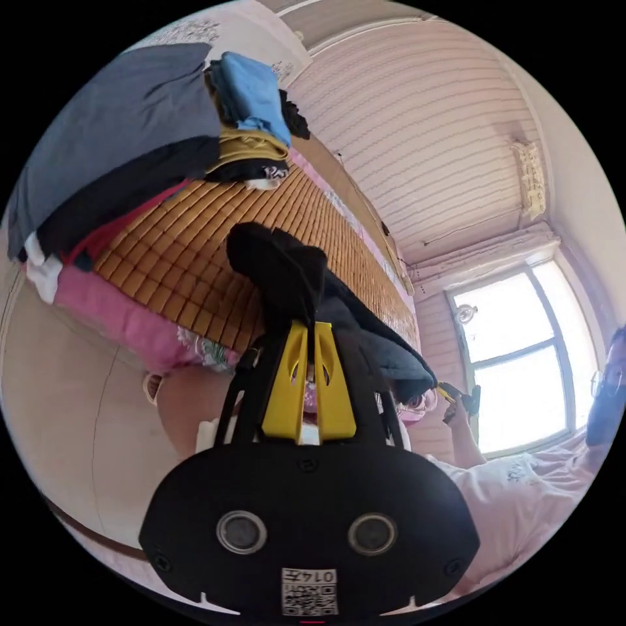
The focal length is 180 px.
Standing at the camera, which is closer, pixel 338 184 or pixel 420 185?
pixel 338 184

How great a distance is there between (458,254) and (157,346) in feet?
10.292

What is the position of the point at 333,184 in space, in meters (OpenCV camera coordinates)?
(0.126, -0.939, 1.074)

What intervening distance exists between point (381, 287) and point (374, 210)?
53.84 inches

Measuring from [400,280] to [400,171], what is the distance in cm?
130.5

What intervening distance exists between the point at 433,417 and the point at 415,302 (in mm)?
1579

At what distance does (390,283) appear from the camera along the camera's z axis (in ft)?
4.281

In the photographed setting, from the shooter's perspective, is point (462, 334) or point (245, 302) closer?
point (245, 302)

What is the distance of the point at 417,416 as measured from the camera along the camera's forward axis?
1088mm

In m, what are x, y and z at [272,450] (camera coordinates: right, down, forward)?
(-0.014, 0.042, 0.049)

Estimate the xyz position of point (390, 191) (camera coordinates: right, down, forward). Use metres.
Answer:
(0.893, -1.534, 1.772)

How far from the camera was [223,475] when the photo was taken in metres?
0.040

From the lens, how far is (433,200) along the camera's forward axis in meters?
1.715

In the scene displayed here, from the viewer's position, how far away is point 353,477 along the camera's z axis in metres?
0.042

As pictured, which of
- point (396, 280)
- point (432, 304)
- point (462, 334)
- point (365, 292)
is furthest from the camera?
point (432, 304)

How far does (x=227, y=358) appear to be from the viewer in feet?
0.980

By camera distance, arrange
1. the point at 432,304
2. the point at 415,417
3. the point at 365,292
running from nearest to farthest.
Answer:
the point at 365,292, the point at 415,417, the point at 432,304

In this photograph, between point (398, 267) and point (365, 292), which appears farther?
point (398, 267)

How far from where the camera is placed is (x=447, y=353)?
6.165 ft

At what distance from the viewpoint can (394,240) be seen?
2196 mm

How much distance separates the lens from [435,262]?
2.326 meters

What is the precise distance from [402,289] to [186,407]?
1785mm

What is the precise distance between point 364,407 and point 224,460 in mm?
56
